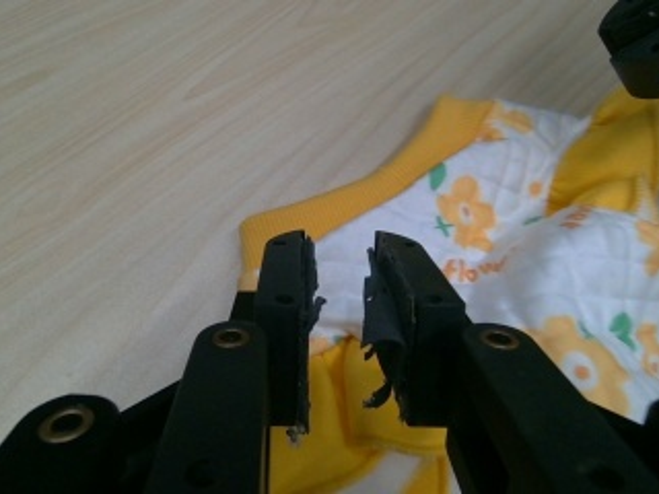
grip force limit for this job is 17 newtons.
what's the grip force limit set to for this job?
the grip force limit is 17 newtons.
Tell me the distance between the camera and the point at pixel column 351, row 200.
about 16.9 cm
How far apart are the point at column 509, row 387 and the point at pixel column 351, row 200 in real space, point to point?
about 11.4 cm
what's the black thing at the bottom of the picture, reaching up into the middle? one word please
gripper
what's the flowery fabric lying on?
it's lying on a pale surface with a wood grain look.
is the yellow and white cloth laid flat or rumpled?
somewhat rumpled
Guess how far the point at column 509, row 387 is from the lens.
about 6.2 cm
